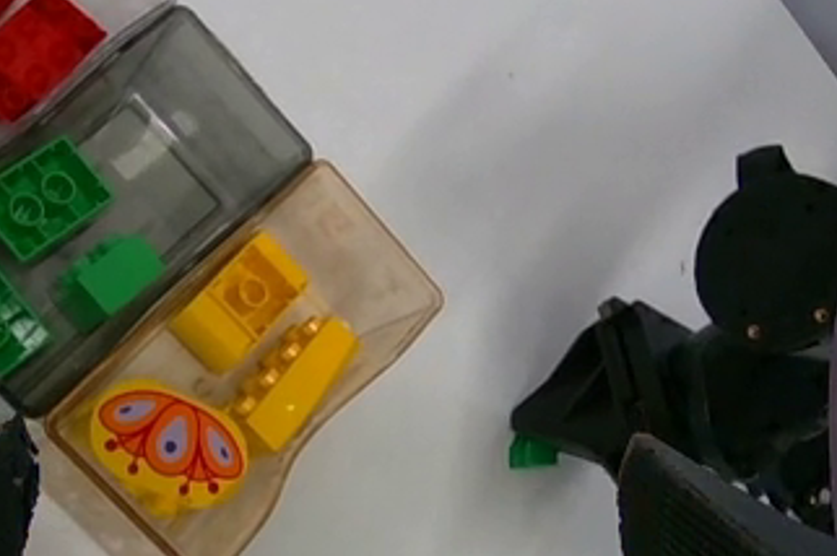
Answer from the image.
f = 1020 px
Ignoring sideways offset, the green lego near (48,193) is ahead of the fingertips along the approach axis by 21.5 centimetres.
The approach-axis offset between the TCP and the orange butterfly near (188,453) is 12.6 centimetres.
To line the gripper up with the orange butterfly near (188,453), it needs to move 6.0 centimetres left.
